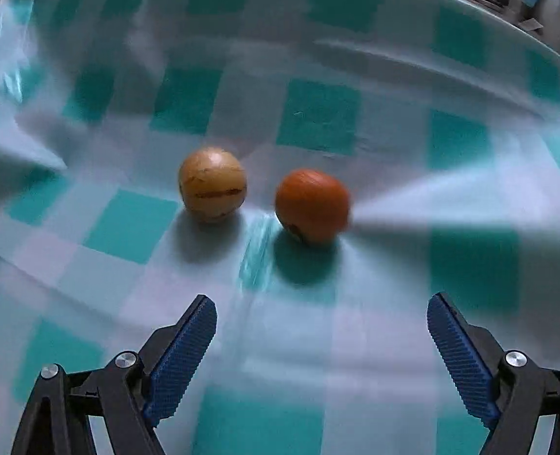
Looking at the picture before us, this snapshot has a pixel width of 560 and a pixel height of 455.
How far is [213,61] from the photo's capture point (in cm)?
22.0

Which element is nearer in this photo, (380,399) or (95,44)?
(380,399)

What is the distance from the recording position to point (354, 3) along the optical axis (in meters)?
0.200

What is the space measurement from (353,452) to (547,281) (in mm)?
146

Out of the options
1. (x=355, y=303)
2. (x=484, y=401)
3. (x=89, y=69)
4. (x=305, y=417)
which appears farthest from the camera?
(x=89, y=69)

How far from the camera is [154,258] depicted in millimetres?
171

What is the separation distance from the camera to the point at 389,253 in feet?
0.583

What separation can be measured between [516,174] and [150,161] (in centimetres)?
27.9

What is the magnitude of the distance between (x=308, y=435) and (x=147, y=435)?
0.088m

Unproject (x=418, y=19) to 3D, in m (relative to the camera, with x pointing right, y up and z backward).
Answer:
(0.115, 0.185, -0.197)

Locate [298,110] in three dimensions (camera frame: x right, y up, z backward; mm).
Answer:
(12, 89, -217)

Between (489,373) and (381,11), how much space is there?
0.885ft

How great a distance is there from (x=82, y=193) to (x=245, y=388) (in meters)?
0.191

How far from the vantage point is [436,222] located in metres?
0.167

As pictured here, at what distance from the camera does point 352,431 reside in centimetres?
11.2

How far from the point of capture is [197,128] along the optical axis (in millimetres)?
225

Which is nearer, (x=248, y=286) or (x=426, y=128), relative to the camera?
(x=248, y=286)

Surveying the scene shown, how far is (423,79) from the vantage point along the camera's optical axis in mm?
206

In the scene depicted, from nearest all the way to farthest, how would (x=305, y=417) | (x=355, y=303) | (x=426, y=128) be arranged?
(x=305, y=417), (x=355, y=303), (x=426, y=128)

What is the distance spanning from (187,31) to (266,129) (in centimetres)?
12.6

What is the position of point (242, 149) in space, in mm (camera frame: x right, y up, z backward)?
(-29, 58, -218)

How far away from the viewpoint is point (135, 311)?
147mm

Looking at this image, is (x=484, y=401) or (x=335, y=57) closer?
(x=484, y=401)
